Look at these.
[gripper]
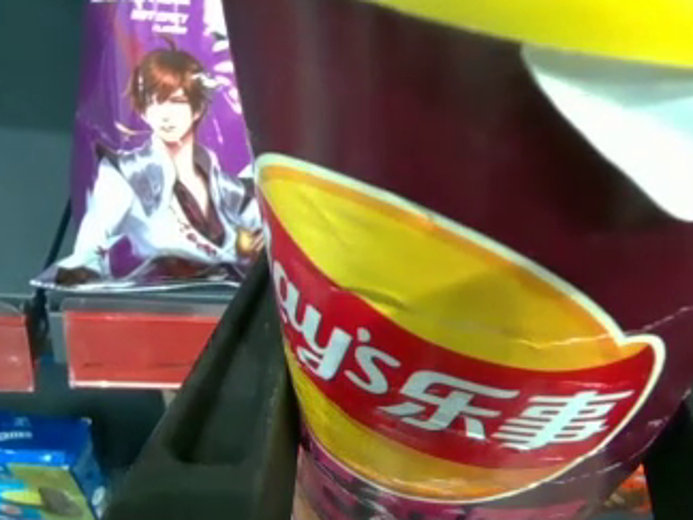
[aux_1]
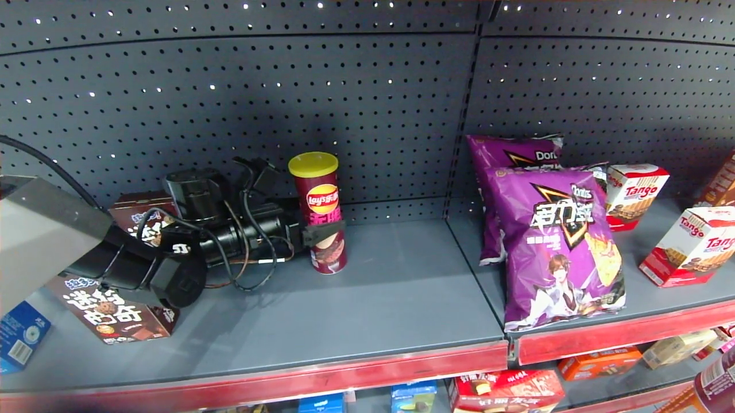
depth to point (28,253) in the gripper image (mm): 374
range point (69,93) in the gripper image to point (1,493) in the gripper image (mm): 373
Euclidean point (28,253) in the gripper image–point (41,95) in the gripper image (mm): 127
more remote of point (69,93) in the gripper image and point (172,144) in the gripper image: point (69,93) in the gripper image
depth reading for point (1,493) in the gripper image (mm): 627
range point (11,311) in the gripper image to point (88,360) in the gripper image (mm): 43
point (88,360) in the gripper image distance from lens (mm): 358
